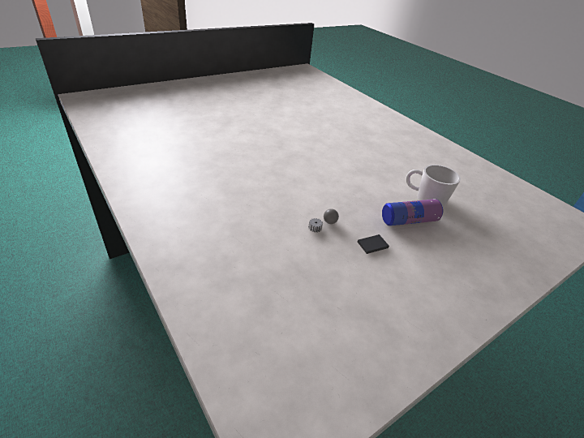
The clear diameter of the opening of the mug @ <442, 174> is 80 mm.
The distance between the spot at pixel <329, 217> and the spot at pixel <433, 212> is 244 mm.
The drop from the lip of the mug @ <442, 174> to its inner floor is 78 mm.
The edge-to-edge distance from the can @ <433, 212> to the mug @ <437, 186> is 18 mm.
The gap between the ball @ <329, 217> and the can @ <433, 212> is 110 mm.
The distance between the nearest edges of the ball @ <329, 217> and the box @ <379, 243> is 66 mm.
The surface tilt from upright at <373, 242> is 90 degrees.
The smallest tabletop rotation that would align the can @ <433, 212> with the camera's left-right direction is 14 degrees.
